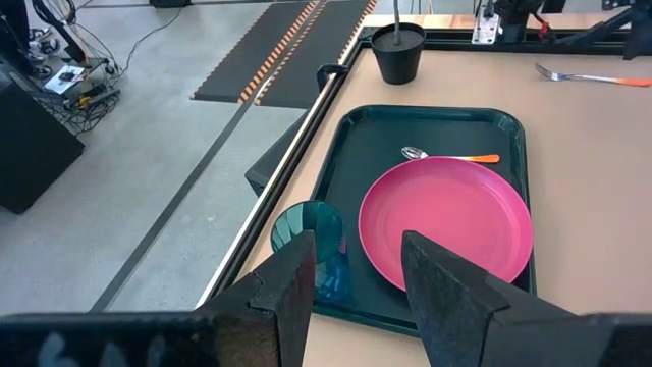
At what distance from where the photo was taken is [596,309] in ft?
1.449

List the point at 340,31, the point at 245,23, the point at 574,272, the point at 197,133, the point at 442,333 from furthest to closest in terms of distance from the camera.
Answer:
the point at 245,23 → the point at 340,31 → the point at 197,133 → the point at 574,272 → the point at 442,333

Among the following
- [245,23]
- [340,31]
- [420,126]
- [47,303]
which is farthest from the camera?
[245,23]

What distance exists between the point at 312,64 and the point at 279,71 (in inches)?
10.95

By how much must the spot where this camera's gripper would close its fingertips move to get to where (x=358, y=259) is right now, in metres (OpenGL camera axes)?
(0.039, -0.101, -0.444)

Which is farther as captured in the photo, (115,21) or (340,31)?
(115,21)

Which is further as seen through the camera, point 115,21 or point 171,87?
point 115,21

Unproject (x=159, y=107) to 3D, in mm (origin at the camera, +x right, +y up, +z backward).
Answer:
(-1442, 679, -2797)

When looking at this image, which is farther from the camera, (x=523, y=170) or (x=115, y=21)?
(x=115, y=21)

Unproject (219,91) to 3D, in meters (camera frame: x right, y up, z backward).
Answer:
(-0.913, 0.802, -2.751)

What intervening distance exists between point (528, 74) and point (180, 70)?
3.122 metres

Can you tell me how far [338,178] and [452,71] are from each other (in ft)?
1.402

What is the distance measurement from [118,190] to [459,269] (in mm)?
2632

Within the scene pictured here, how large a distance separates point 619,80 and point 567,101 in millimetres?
122

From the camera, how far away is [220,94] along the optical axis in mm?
2713

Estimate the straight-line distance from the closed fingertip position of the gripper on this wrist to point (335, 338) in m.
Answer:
0.432

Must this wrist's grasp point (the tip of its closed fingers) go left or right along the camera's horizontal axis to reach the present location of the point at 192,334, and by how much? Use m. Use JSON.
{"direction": "left", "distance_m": 0.025}

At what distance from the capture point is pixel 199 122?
8.326ft

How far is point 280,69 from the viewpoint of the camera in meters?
2.749

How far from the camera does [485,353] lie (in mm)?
59

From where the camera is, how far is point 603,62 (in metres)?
0.738

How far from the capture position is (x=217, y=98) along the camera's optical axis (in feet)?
8.838

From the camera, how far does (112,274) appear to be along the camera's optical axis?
5.979ft

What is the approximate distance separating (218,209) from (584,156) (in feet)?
5.795

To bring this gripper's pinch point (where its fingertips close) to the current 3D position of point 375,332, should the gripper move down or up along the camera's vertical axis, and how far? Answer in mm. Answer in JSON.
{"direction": "down", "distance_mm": 194}

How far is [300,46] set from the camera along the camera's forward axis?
292.4cm

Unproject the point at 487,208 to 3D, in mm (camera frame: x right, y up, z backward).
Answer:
(262, -35, -543)
